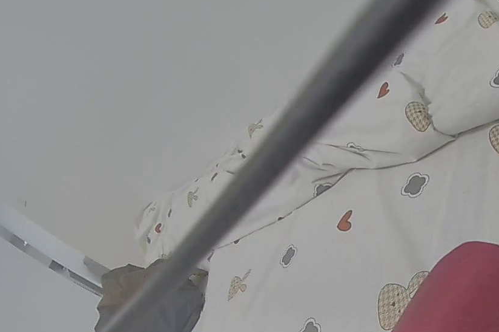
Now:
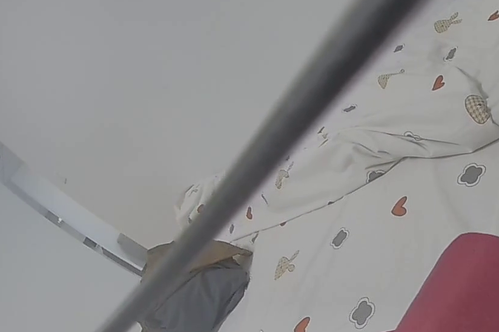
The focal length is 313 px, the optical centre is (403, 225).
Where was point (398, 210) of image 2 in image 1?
[343, 225]
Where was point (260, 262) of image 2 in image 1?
[214, 282]
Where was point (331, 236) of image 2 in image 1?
[280, 254]
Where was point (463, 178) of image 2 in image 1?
[406, 188]
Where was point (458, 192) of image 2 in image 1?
[401, 204]
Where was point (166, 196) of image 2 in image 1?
[126, 216]
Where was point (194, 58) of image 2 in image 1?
[145, 74]
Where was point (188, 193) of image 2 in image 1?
[146, 212]
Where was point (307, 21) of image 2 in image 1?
[257, 31]
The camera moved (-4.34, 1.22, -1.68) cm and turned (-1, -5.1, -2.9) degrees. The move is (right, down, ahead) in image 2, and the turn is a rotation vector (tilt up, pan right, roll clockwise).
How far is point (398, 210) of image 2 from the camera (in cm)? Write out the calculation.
In image 1: (343, 225)
Lens distortion: small
With the camera's turn undone = (343, 225) rotated by (1, 5.1, 2.9) degrees = (372, 217)
Parallax in x = 372 - 398 = -26 px
Pixels from centre = 372 - 403 = -31 px
Depth = (focal length * move right - pixels from centre * move ahead) / parallax = (313 * (-4.34) - (-31) * (-1.68)) / (-26) = (-1358.42 - 52.08) / (-26) = -1410.5 / (-26) = 54.2 cm
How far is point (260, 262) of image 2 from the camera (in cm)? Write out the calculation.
In image 1: (214, 282)
Lens distortion: too large to triangulate
Depth by eye ≈ 77.9 cm
